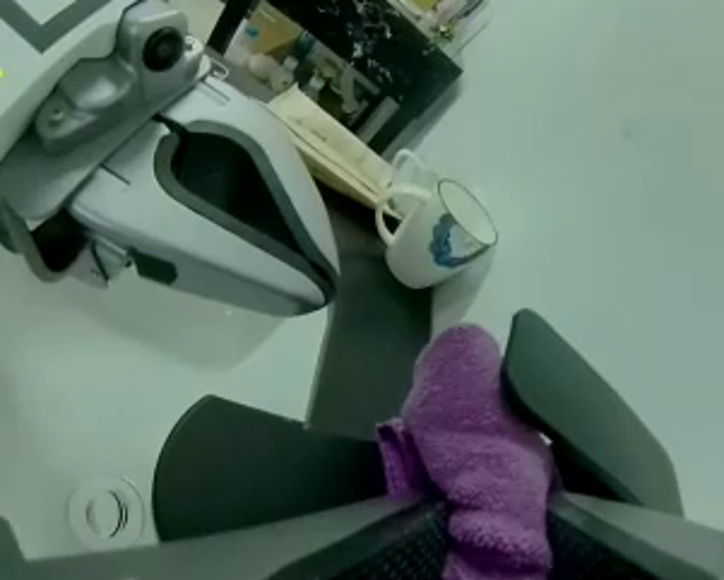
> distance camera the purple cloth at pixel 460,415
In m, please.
0.097
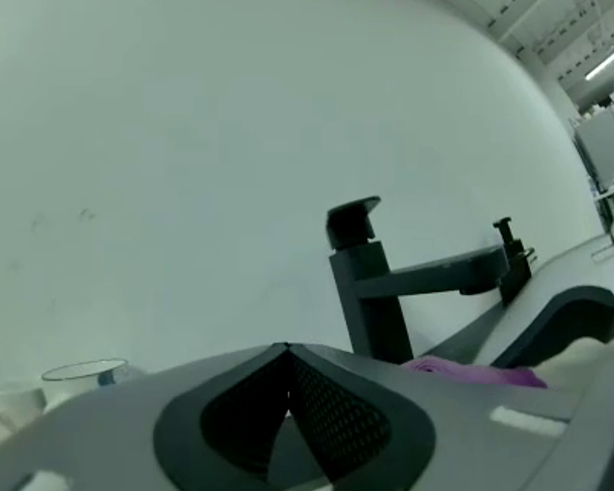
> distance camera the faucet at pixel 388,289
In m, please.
0.161
